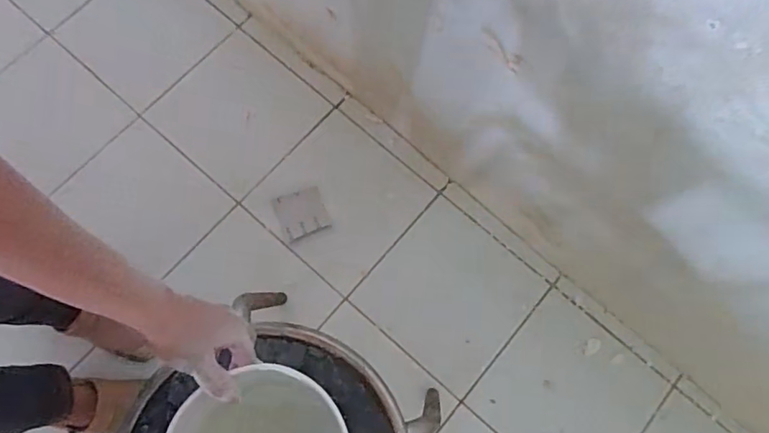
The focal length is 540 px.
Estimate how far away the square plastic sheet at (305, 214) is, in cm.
113.9
